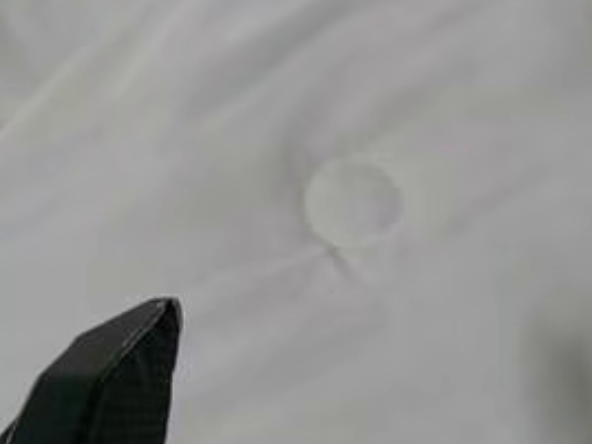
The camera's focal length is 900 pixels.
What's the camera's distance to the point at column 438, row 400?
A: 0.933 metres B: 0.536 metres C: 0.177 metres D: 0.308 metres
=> D
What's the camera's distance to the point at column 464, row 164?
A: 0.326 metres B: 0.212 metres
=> A
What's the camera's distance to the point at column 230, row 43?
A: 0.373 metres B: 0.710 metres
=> A
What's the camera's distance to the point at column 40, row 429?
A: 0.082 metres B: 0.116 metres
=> A
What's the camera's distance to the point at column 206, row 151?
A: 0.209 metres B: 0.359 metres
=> B
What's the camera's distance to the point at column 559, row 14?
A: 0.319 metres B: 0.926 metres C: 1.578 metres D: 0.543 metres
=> A
